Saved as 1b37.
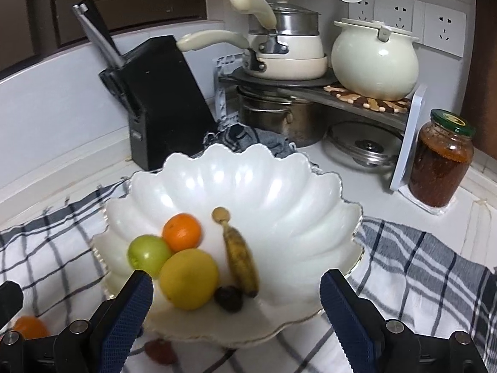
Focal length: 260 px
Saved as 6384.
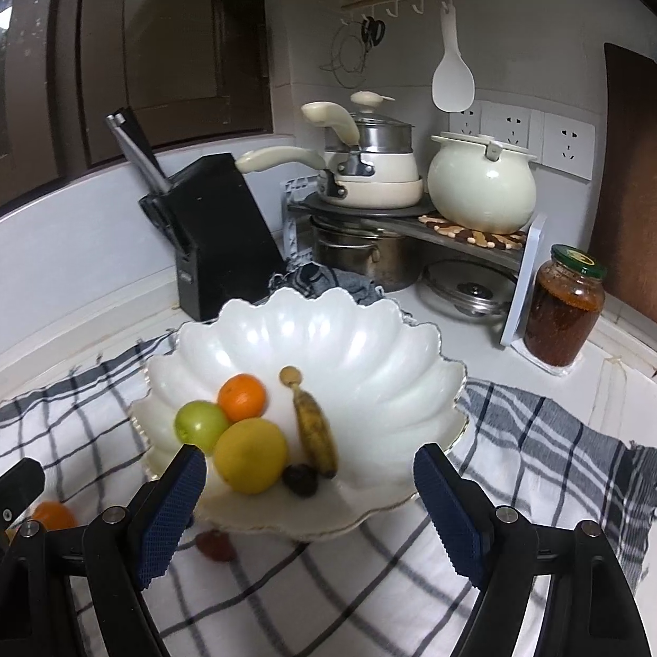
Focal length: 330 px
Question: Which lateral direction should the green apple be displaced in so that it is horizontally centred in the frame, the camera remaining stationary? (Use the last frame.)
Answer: Right

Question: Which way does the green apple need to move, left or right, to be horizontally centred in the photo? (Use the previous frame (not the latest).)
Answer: Right

